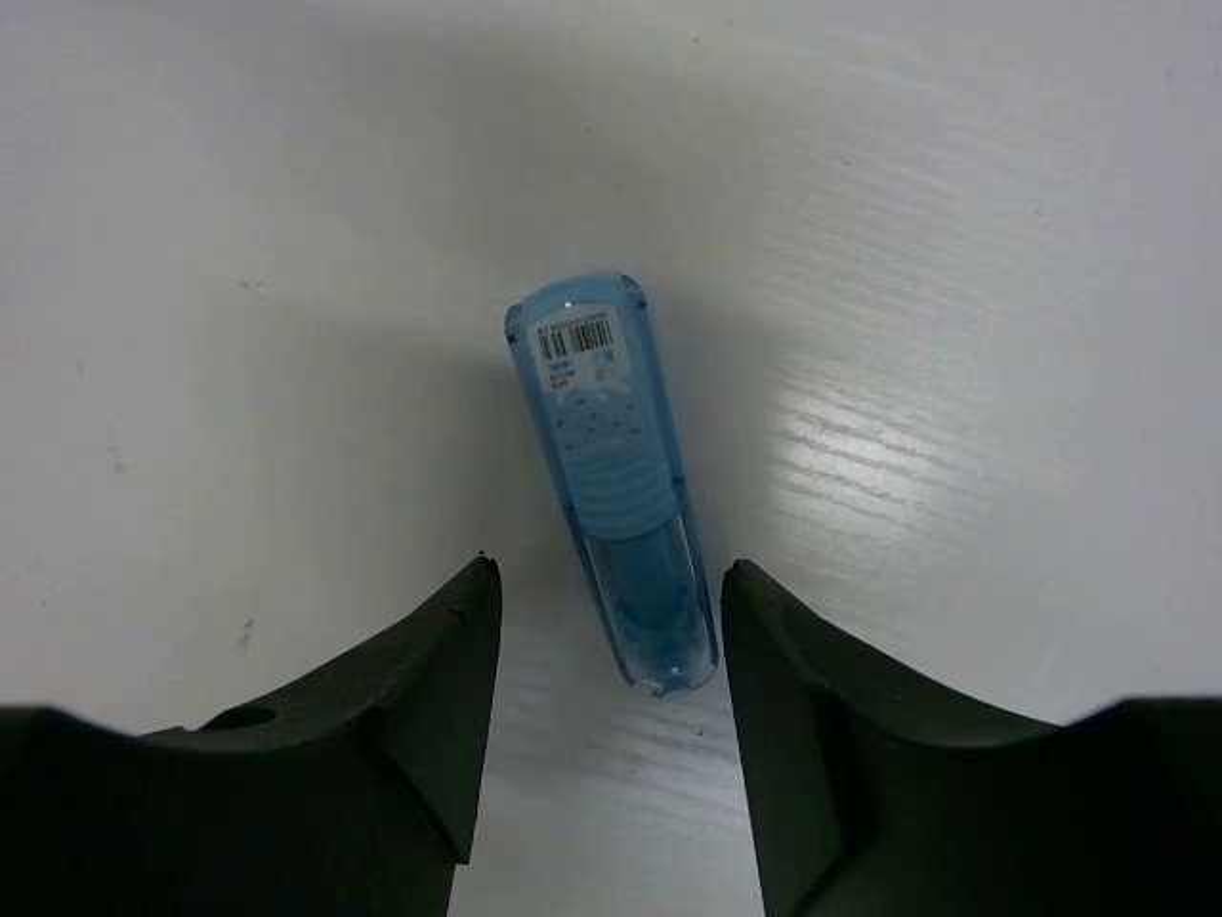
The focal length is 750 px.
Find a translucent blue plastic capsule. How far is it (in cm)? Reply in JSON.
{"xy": [604, 430], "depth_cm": 13.4}
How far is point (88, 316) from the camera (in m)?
0.15
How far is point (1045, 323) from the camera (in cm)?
14.5
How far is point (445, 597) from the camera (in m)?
0.12
